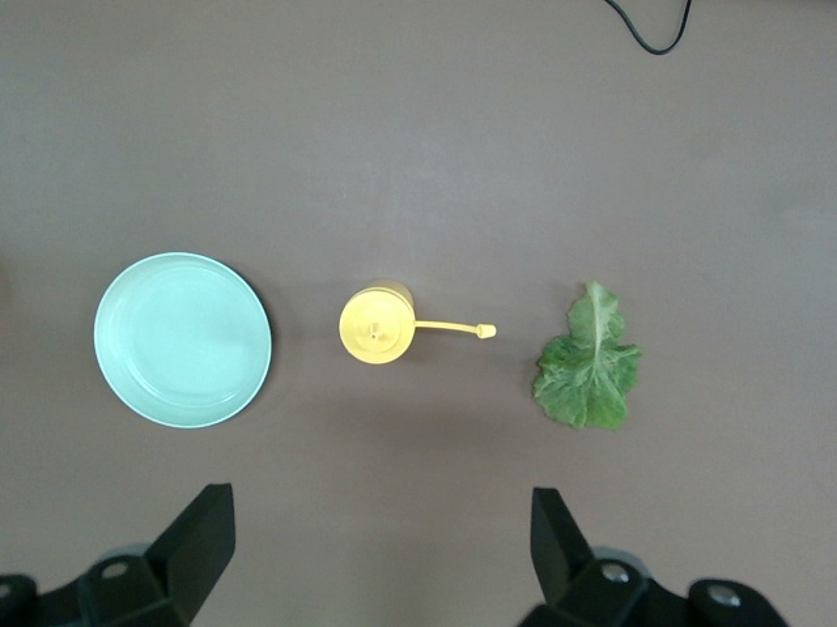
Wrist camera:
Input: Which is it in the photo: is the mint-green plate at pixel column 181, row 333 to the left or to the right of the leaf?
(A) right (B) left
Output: (B) left
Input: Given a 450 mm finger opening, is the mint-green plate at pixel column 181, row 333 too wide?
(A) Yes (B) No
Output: (B) No
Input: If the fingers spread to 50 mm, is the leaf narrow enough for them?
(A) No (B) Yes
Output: (A) No
